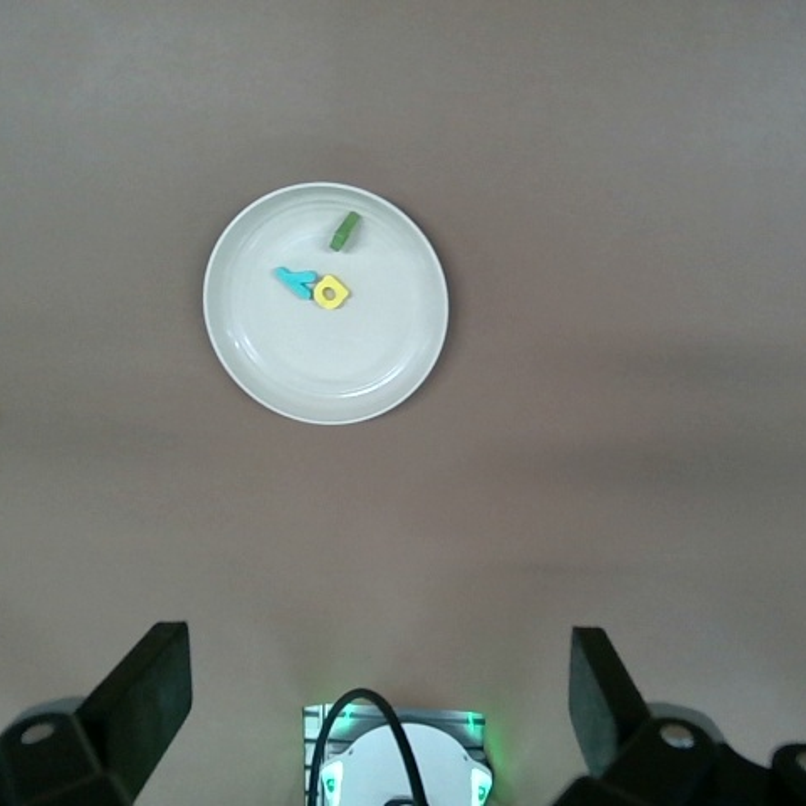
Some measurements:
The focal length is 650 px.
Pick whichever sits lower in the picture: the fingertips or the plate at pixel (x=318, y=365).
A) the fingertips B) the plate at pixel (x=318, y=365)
A
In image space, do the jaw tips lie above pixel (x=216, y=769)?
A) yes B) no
A
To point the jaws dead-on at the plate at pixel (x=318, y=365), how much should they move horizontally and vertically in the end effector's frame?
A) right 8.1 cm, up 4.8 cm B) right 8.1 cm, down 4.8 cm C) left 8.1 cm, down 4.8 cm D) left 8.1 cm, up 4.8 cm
D
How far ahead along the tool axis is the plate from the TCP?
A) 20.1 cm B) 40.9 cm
B
